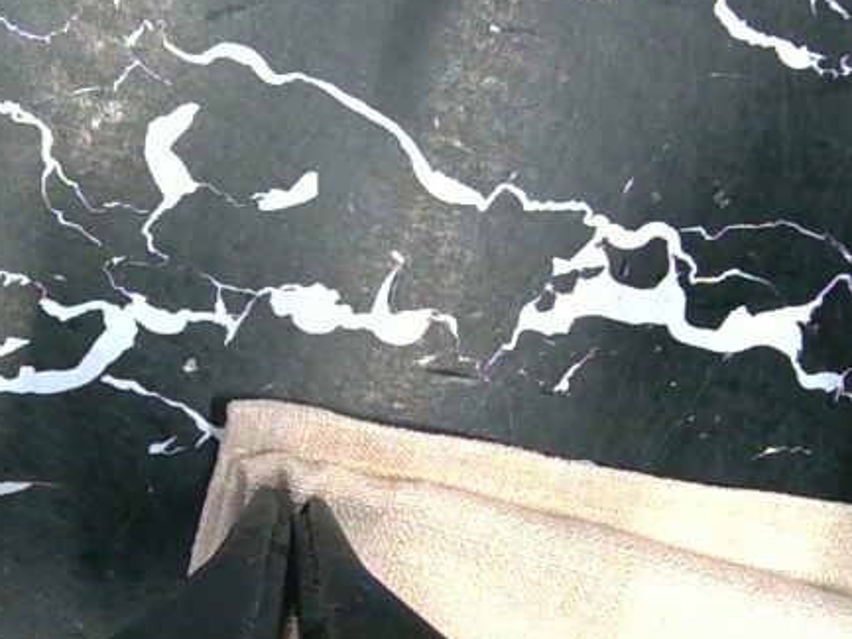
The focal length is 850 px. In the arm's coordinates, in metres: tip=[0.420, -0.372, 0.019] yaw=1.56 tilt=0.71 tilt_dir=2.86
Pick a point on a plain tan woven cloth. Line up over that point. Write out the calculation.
Plain tan woven cloth: pixel (571, 563)
Spot straight below the gripper: (285, 500)
Offset right in the picture: about 0.054 m
Offset up in the picture: about -0.014 m
Picture right, in the arm's axes = (cos(yaw), sin(yaw)) = (cos(1.56), sin(1.56)) = (0.011, 1.000)
Picture up, in the arm's axes = (-sin(yaw), cos(yaw)) = (-1.000, 0.011)
Move = offset right * picture right + offset up * picture up = 0.054 * (0.011, 1.000) + (-0.014) * (-1.000, 0.011) = (0.015, 0.054) m
New position = tip + move = (0.420, -0.372) + (0.015, 0.054) = (0.435, -0.318) m
Distance to move = sqrt(0.015^2 + 0.054^2) = 0.056 m
Lined up to begin with (within 0.02 m)? 0.056 >= 0.02, so no
